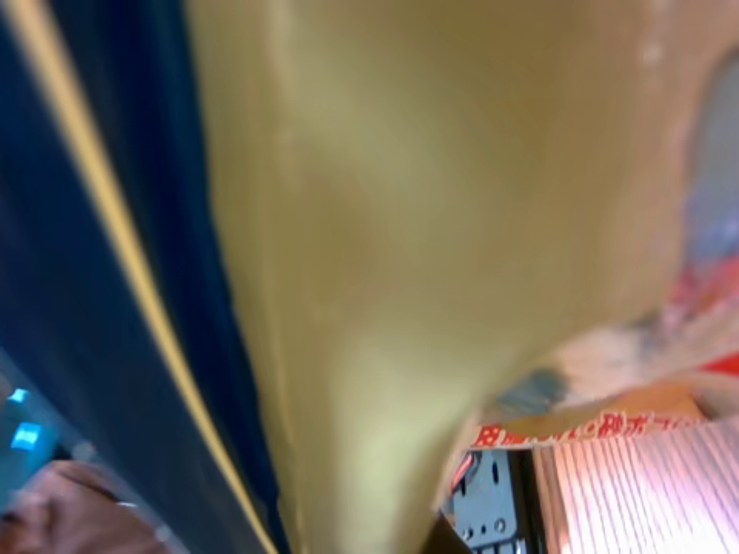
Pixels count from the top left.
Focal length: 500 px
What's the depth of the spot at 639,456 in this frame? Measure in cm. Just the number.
30.0

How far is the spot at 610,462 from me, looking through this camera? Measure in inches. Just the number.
12.5

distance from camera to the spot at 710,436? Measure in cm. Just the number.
27.0

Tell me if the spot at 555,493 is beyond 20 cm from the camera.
yes

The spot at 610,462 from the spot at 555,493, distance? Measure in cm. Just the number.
4.9

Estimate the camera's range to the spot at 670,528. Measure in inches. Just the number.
10.7

